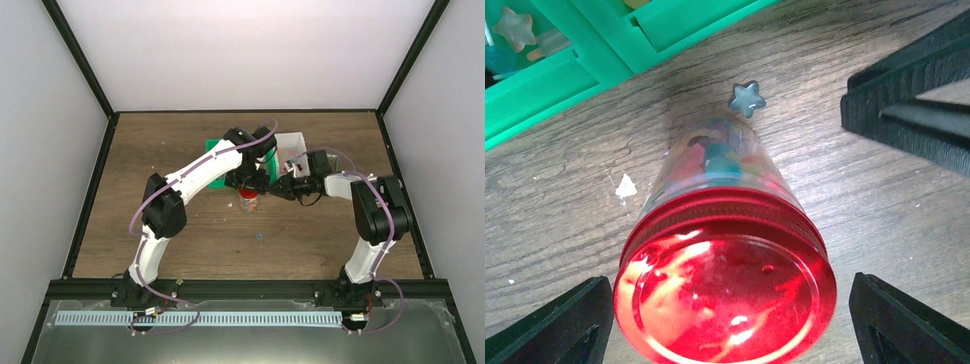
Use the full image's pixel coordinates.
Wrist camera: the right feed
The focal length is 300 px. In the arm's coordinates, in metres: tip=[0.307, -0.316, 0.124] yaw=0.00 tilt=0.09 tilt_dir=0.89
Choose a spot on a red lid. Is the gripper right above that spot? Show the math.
Red lid: at (726, 292)
Going straight down, the gripper lands at: (732, 292)
Gap right in the picture ≈ -0.002 m
Gap up in the picture ≈ 0.011 m
Picture right, in the arm's axes = (cos(yaw), sin(yaw)) = (cos(0.00), sin(0.00)) = (1.000, 0.000)
Picture up, in the arm's axes = (-sin(yaw), cos(yaw)) = (0.000, 1.000)
Move = gap right × picture right + gap up × picture up = -0.002 × (1.000, 0.000) + 0.011 × (0.000, 1.000) = (-0.002, 0.011) m
Target = tip + move = (0.307, -0.316) + (-0.002, 0.011) = (0.305, -0.305) m
Length of the move = √((-0.002)² + 0.011²) = 0.011 m
Lined up (within 0.02 m)? 0.011 < 0.02, so yes
